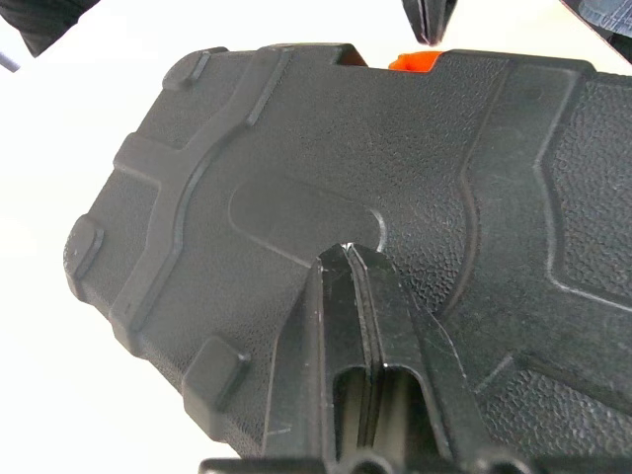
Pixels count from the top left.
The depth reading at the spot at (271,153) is 14 cm.
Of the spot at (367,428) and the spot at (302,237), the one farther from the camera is the spot at (302,237).
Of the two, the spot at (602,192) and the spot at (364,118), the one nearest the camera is the spot at (602,192).
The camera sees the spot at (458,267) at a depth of 10 cm.
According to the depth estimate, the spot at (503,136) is 10 cm from the camera.
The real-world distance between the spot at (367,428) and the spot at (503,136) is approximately 8 cm.
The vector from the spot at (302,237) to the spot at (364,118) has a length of 4 cm.
